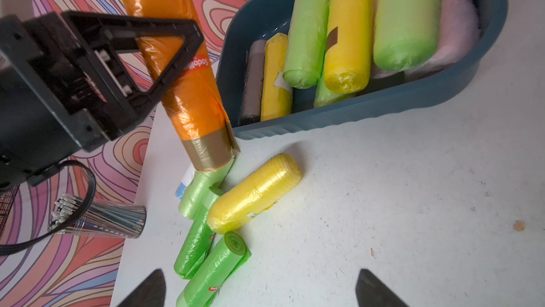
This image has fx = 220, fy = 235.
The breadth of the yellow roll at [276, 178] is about 5.0 cm.
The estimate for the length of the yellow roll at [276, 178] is 16.2 cm.
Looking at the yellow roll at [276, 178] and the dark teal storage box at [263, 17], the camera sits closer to the yellow roll.
